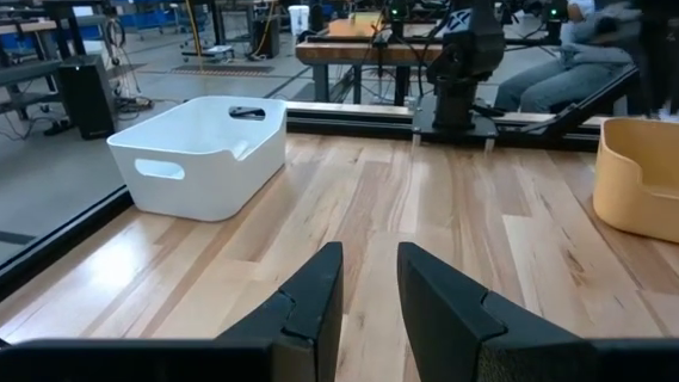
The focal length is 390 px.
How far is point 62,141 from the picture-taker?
3.04 meters

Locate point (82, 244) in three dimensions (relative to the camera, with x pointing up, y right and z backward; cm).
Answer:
(-5.2, -25.1, -37.5)

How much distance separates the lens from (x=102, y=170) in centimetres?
256.7

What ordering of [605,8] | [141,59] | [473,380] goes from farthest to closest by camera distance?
1. [141,59]
2. [605,8]
3. [473,380]

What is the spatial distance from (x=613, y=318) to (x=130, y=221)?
45.0 centimetres

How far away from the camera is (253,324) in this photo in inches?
2.40

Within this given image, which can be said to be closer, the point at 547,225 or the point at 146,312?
the point at 146,312

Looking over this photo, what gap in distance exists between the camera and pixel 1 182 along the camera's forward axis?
2431mm

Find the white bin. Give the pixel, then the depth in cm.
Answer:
[199, 154], 36.7 cm

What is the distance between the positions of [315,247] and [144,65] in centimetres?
563.5

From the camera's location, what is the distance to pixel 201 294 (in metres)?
0.31

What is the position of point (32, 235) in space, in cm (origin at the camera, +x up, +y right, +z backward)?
(-22.1, -151.8, -189.0)

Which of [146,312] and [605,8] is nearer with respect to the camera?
[146,312]

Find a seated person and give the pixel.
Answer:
(569,57)

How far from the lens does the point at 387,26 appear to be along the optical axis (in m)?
1.83

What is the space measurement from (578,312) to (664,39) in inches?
9.67

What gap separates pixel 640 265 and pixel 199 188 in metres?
0.41

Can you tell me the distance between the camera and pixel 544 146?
1.877 feet

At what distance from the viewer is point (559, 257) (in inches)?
13.75
